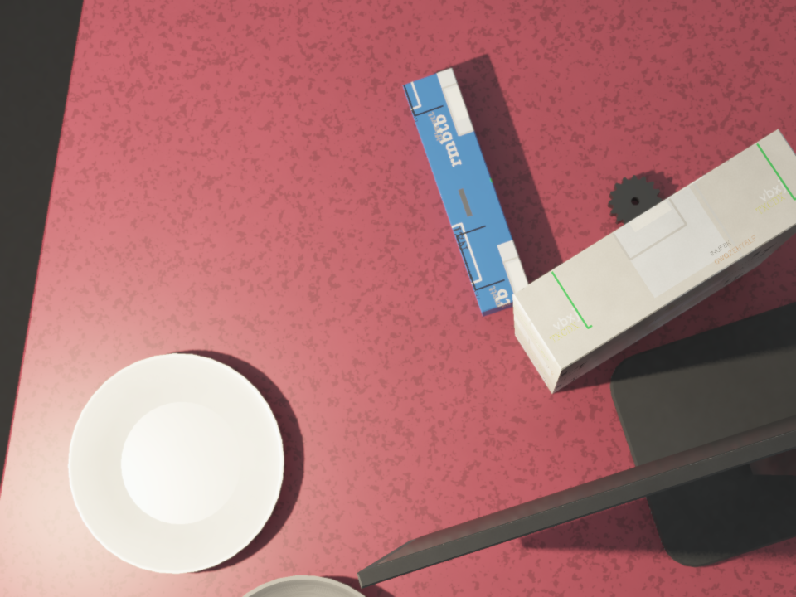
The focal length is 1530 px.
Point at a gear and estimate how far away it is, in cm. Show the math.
Pixel: (631, 194)
Endpoints: (612, 208), (653, 183)
Size in the image = sqrt((653 - 612)**2 + (208 - 183)**2) = 48 px
True size ~ 3.8 cm
Depth = focal length * true size / size in the image = 1530 * 3.8 / 48 = 121.1 cm
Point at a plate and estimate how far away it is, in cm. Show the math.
Pixel: (176, 463)
Endpoints: (176, 354), (176, 573)
Size in the image = 573 - 354 = 219 px
True size ~ 17.0 cm
Depth = focal length * true size / size in the image = 1530 * 17.0 / 219 = 118.8 cm
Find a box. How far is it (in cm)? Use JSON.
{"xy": [659, 264], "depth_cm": 92.1}
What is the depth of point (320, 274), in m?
1.226
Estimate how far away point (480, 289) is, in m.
1.179
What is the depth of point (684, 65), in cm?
122.1
